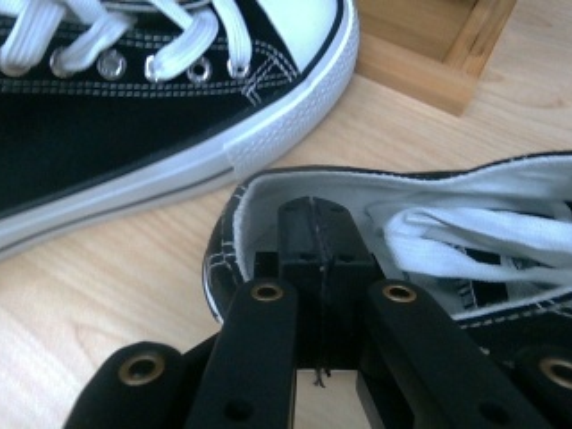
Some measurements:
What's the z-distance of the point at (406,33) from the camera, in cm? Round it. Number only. 22
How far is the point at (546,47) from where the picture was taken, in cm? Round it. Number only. 23
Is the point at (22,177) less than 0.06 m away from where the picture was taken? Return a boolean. False
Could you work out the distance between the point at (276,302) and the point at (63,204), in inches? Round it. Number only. 5
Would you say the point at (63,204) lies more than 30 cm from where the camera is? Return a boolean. False
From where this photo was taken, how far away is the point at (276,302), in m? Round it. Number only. 0.07
